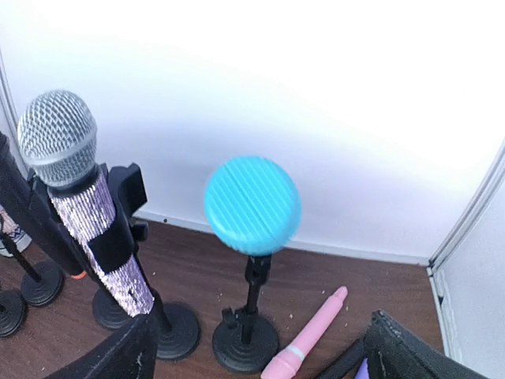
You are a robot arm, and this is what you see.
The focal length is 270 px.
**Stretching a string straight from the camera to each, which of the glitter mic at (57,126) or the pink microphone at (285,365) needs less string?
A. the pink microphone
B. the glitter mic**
B.

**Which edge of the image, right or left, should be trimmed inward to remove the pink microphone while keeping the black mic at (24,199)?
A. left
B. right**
B.

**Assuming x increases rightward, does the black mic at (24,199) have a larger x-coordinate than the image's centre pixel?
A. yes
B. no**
B.

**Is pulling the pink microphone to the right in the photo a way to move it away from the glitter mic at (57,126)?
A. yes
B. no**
A.

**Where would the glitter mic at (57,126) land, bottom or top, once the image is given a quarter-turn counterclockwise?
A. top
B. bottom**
B.

